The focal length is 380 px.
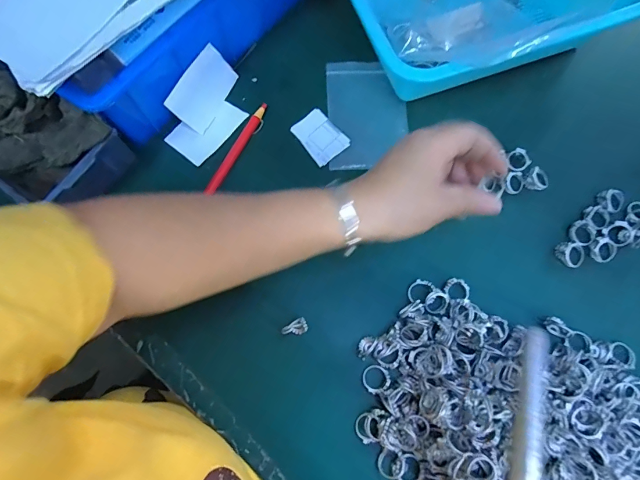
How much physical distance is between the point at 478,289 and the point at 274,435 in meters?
0.21

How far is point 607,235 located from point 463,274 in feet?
0.45

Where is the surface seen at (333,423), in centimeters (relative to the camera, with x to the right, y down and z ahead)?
(1.1, 14.9, 30.8)

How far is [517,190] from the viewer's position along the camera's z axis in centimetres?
36.0

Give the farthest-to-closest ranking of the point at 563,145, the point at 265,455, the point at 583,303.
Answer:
the point at 563,145, the point at 583,303, the point at 265,455

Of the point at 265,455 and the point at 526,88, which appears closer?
the point at 265,455

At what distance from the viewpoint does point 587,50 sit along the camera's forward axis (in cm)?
40.6

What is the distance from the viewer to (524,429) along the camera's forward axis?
0.21 m

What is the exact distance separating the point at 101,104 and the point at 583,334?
0.44m

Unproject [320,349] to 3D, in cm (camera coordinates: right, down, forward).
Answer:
(0.0, 9.4, 32.5)

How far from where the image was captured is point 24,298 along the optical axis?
6.60 inches

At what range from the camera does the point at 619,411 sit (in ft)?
0.95

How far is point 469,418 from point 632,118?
34.7 cm

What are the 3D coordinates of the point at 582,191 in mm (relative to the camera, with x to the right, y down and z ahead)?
(250, -46, 361)

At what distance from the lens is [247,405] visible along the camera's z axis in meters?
0.31

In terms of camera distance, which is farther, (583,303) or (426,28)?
(426,28)

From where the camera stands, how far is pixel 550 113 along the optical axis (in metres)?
0.39

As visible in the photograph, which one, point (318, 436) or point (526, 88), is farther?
point (526, 88)

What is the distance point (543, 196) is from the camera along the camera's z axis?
0.36m

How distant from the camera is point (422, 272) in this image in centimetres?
33.8

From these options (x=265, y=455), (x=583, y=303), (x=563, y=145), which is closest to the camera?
(x=265, y=455)

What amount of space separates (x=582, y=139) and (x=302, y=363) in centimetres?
35.3

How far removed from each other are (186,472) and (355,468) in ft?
0.51
